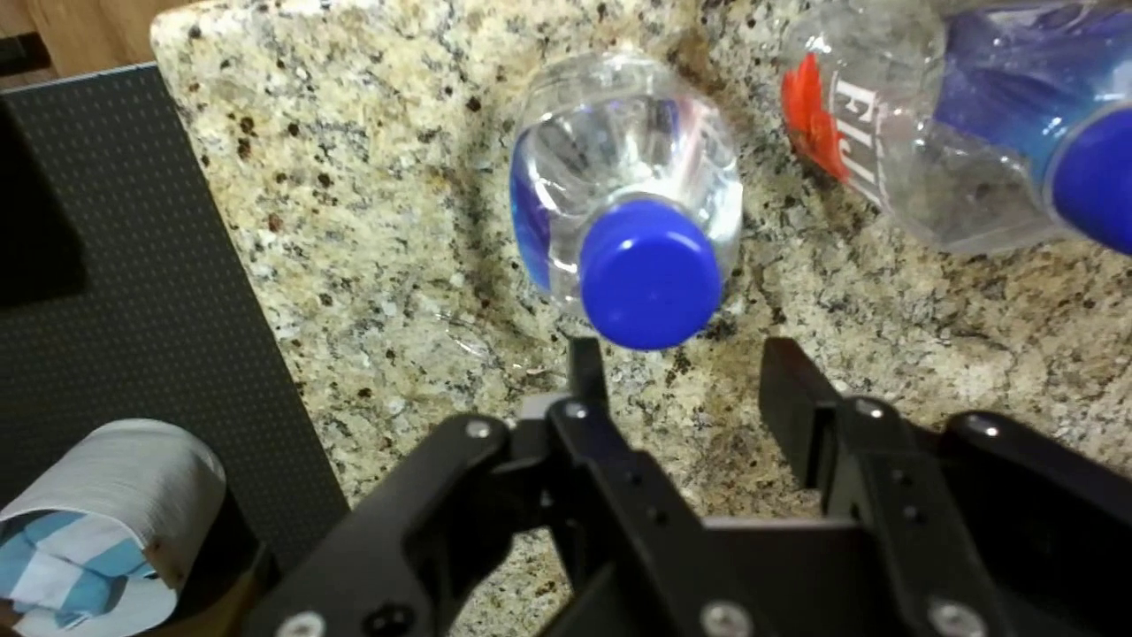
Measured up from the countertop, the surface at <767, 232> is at 0 centimetres.
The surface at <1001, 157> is 15 centimetres above the countertop.
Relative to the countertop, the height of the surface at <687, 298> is 18 centimetres.
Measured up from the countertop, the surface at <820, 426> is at 19 centimetres.
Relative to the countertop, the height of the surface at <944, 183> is 13 centimetres.
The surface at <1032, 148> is 15 centimetres above the countertop.
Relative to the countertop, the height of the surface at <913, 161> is 12 centimetres.
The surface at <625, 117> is 13 centimetres above the countertop.
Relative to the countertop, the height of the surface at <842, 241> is 0 centimetres.
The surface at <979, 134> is 14 centimetres above the countertop.
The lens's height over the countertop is 30 centimetres.
